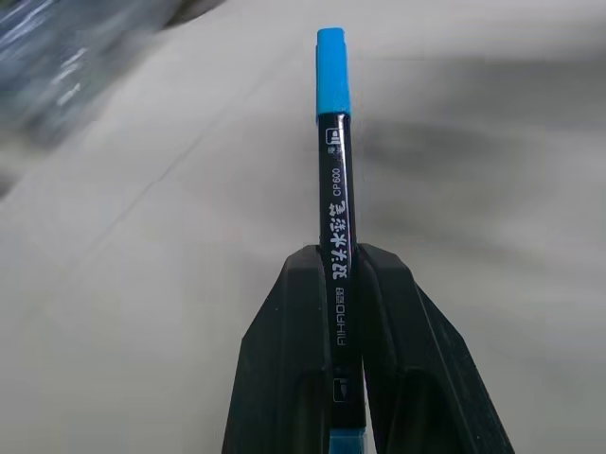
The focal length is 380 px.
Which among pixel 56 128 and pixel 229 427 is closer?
pixel 229 427

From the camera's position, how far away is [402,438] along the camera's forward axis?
0.207 feet

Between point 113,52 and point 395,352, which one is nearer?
point 395,352

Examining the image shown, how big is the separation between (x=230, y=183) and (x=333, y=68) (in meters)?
0.140

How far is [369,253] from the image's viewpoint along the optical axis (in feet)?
0.288

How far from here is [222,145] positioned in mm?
270

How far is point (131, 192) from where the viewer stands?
0.863ft

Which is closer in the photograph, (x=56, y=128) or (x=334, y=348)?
(x=334, y=348)

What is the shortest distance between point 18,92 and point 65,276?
23.4 cm

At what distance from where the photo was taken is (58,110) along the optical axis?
335 mm

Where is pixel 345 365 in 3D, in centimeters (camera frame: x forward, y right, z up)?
(7.9, 0.9, -2.9)

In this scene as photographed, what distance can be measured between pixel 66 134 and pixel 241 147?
0.198 metres

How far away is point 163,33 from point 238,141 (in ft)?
0.936

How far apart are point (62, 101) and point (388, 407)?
1.276ft

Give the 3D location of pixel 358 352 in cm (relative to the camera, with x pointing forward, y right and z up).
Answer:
(8.0, 1.2, -2.6)

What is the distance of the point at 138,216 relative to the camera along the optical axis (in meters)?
0.243

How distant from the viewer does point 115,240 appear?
0.765 feet

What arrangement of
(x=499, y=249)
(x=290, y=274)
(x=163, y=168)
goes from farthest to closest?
(x=163, y=168) → (x=499, y=249) → (x=290, y=274)

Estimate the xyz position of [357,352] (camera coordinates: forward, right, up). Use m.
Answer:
(0.080, 0.012, -0.026)

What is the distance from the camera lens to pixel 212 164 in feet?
0.845

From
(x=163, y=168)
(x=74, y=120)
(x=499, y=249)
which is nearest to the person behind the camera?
(x=499, y=249)

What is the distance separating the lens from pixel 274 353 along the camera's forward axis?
62 mm
